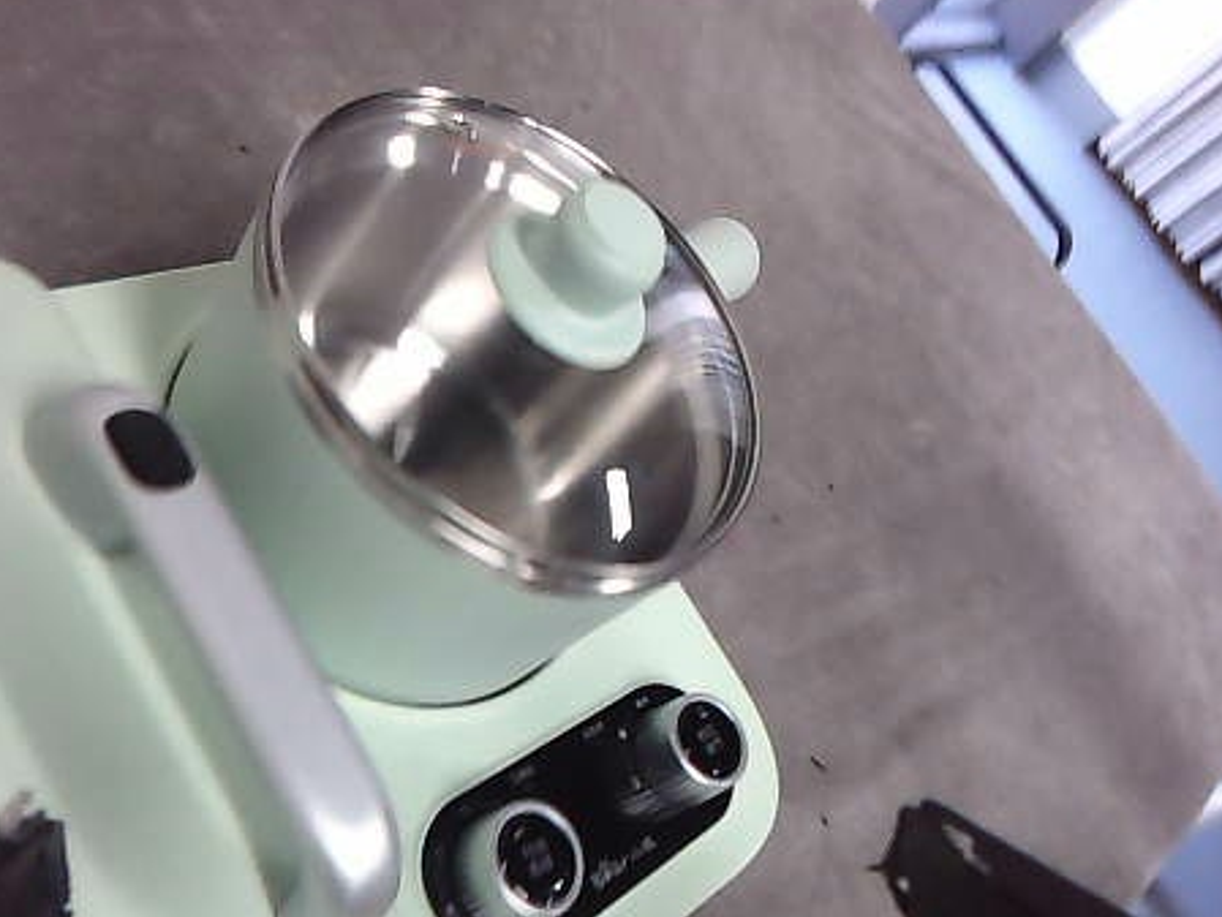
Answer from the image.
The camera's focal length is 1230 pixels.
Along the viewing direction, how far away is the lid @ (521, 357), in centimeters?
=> I'd say 34cm.
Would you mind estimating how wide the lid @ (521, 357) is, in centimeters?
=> 10cm
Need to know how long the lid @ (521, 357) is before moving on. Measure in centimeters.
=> Around 15cm long.
